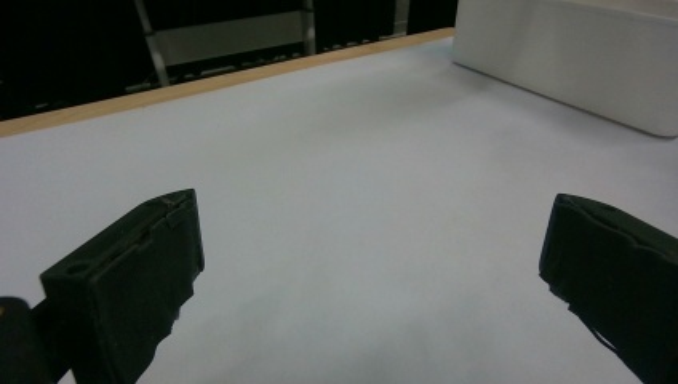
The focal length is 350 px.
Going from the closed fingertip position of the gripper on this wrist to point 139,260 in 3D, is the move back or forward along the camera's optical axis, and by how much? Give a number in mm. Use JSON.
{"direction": "back", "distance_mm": 48}

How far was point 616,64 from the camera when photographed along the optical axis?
12.38 inches

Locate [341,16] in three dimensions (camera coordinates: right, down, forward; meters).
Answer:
(0.016, -1.208, 2.380)

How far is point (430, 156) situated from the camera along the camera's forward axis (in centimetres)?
29.2

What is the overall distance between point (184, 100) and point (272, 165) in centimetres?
17.3

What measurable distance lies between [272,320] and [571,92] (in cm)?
36.7

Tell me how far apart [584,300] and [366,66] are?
1.410 ft

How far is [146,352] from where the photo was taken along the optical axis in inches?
2.66

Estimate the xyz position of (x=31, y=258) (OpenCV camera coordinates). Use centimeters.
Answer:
(-18.4, 3.9, 20.6)

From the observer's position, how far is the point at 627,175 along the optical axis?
0.894ft

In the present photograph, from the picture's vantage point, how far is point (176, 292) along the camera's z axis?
3.06 inches

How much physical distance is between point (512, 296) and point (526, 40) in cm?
30.7

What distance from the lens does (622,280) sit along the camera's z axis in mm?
69

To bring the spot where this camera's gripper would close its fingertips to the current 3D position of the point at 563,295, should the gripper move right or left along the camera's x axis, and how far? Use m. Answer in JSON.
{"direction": "right", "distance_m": 0.045}

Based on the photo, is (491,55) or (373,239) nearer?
(373,239)

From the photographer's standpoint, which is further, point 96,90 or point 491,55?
point 96,90

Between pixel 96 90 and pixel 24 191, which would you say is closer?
pixel 24 191

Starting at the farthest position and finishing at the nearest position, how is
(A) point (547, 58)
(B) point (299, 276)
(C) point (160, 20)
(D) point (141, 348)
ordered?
(C) point (160, 20) → (A) point (547, 58) → (B) point (299, 276) → (D) point (141, 348)

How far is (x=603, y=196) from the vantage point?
253 mm

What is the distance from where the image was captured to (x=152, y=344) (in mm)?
69

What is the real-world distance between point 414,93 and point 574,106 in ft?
0.541

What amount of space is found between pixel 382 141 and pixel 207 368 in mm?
222

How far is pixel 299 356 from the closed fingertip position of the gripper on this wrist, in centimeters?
8.9

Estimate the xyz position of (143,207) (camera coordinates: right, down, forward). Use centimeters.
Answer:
(-4.4, 0.3, 7.7)

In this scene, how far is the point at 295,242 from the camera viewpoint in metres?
0.217

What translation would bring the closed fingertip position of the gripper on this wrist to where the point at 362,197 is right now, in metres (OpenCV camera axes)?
(0.007, -0.004, 0.137)

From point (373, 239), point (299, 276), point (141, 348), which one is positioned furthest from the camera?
point (373, 239)
